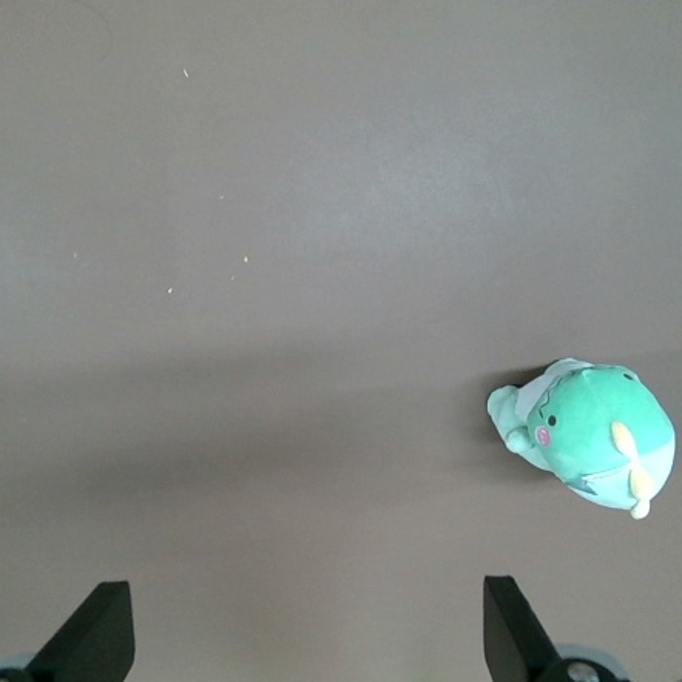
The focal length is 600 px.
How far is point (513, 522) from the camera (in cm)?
63.8
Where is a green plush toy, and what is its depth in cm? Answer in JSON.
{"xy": [585, 423], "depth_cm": 44.0}
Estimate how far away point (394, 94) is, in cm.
55.6
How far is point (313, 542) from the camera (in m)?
0.640
